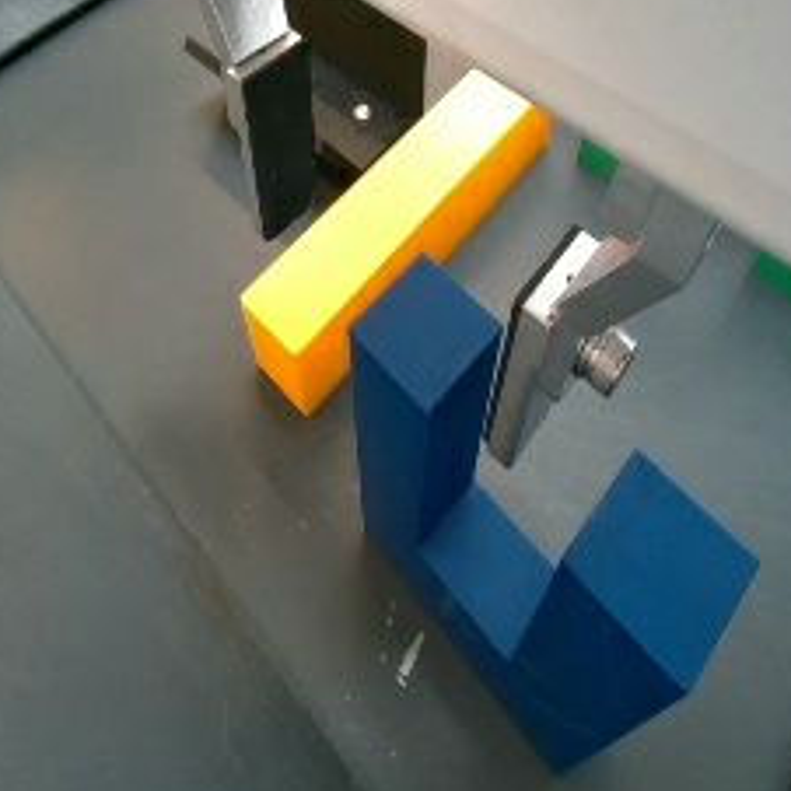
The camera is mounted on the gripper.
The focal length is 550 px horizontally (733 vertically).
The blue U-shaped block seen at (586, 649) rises 10.1 centimeters from the work surface.
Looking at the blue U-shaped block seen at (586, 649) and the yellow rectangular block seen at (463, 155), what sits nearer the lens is the blue U-shaped block.
